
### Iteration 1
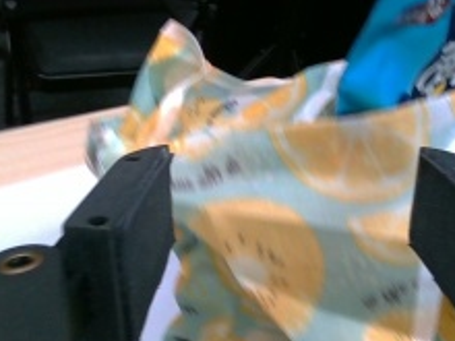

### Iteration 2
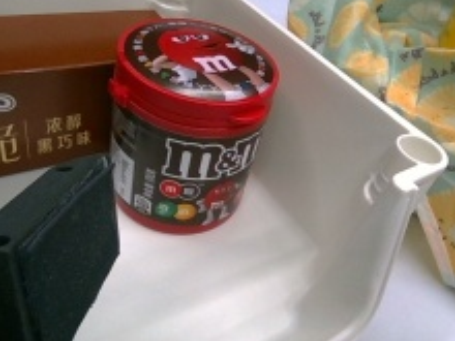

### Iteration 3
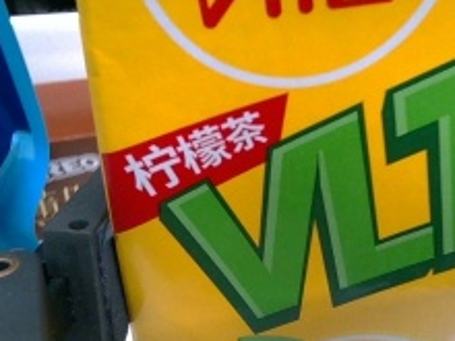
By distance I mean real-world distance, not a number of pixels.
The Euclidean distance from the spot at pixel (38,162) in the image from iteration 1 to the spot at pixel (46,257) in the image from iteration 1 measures 14 inches.
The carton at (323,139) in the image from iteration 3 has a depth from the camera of 2 inches.
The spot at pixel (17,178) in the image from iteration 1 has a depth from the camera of 15 inches.
